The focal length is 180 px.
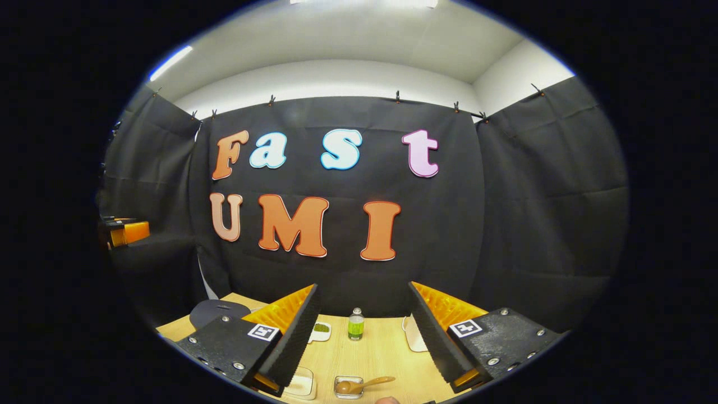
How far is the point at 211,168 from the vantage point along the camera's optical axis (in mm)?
853

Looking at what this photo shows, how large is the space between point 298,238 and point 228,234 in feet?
1.577

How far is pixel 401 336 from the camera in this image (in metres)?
0.576

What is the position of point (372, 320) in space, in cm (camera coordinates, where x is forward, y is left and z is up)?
(75.0, -6.5, -66.7)

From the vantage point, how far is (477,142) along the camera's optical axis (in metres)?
0.888

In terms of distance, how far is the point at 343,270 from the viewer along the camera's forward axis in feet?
2.749

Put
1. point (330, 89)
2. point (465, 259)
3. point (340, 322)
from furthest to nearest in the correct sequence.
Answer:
1. point (330, 89)
2. point (465, 259)
3. point (340, 322)

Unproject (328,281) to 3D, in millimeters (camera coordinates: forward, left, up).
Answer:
(834, 162, -440)

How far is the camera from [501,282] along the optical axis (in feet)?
1.973

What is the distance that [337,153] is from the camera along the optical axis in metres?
0.870

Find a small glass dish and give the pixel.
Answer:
(348, 388)

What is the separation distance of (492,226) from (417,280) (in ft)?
1.727

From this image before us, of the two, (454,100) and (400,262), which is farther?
(454,100)

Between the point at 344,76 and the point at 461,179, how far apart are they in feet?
3.648

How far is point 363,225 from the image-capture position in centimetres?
85.1

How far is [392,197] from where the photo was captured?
2.817ft

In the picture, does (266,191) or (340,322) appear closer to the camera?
(340,322)

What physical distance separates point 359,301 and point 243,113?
1.526 metres
